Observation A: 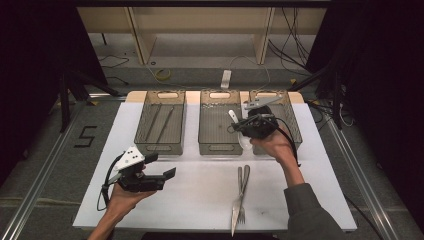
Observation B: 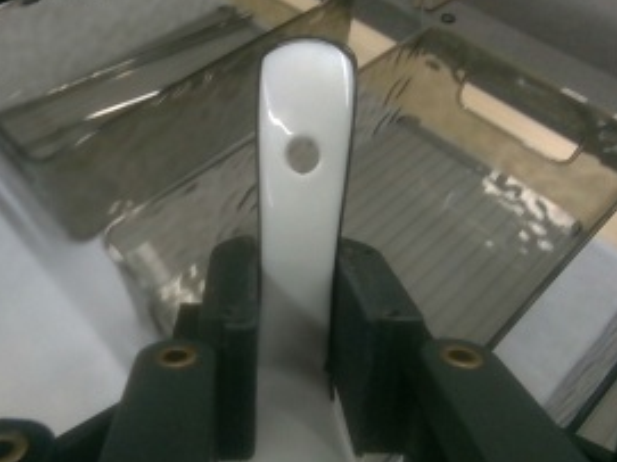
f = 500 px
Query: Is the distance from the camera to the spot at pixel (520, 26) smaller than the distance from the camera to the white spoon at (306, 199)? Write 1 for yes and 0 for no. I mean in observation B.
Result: 0
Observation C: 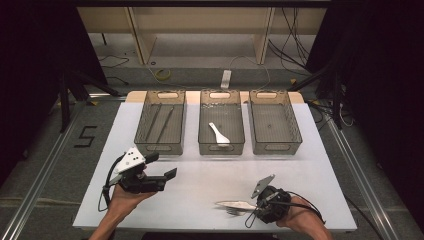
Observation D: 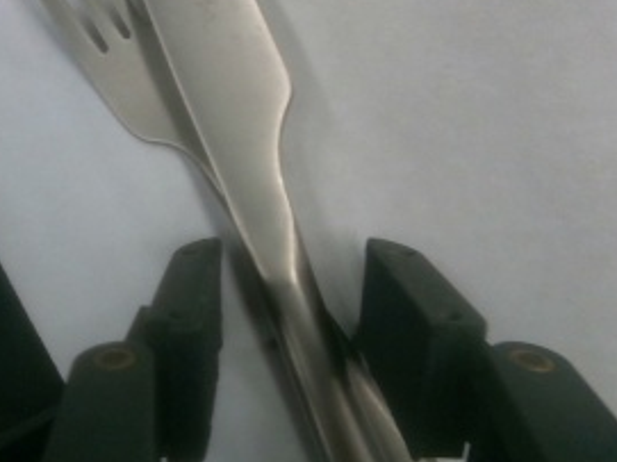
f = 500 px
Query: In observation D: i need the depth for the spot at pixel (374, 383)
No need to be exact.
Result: 9 cm or so.
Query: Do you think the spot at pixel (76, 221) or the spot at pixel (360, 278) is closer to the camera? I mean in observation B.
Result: The spot at pixel (360, 278), it seems.
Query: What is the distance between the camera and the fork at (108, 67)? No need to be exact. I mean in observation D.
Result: Depth: 9 cm.
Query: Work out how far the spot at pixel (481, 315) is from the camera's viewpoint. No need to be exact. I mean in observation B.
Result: It's about 30 cm away.
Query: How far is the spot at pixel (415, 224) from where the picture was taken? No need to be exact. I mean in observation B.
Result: It's roughly 33 cm from the lens.
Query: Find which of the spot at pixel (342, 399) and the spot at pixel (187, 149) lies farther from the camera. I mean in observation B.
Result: The spot at pixel (187, 149) is further away.
